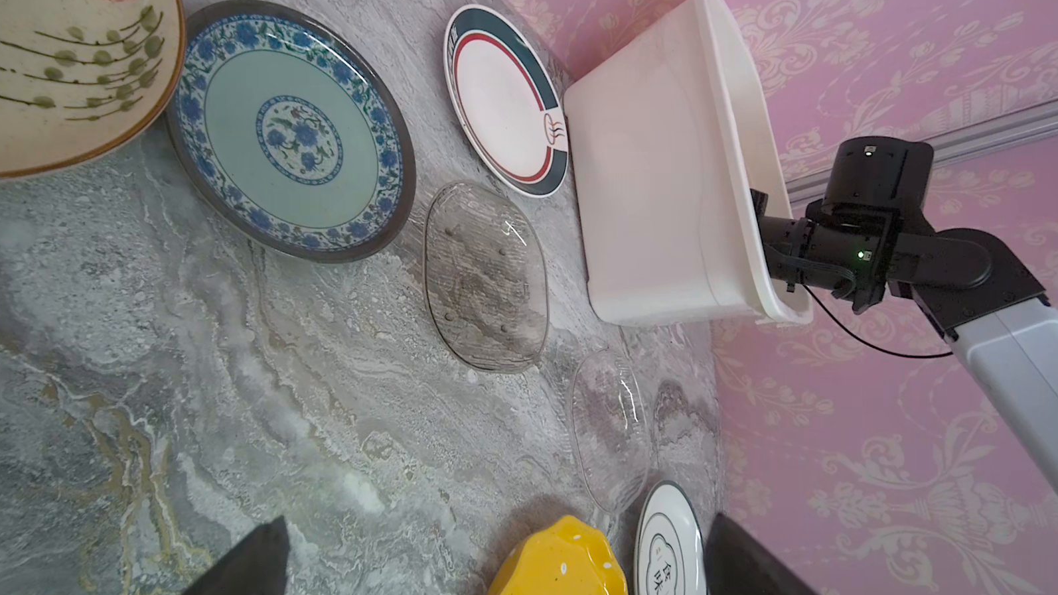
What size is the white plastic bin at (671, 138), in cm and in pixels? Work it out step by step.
Actual size ≈ 28.7 cm
Edges: (642, 34), (704, 320)
Size in pixels = √((704 − 642)² + (320 − 34)²) = 293 px
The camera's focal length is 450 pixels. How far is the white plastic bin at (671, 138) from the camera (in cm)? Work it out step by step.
Distance = focal length × actual size ÷ size in pixels = 450 × 28.7 ÷ 293 = 44.1 cm
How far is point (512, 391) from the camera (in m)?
0.382
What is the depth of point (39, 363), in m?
0.179
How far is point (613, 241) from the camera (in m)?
0.504
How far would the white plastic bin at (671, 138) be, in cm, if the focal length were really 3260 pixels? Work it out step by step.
Distance = focal length × actual size ÷ size in pixels = 3260 × 28.7 ÷ 293 = 319.3 cm
